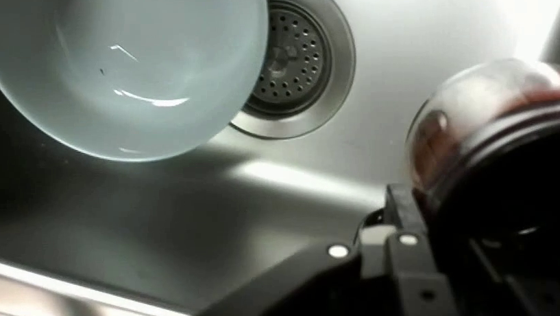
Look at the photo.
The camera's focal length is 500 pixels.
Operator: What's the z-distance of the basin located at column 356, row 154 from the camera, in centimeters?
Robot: Maybe 38.1 cm.
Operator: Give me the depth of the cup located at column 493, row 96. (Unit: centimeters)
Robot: Looks like 15.1 cm.
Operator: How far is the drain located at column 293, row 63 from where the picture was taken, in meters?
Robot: 0.372 m.
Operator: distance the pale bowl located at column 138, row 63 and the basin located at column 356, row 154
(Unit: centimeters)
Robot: ~17.6 cm
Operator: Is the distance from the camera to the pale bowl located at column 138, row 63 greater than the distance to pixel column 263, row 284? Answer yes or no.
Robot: yes
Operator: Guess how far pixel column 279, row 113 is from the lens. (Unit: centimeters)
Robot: The camera is 38.3 cm from pixel column 279, row 113.
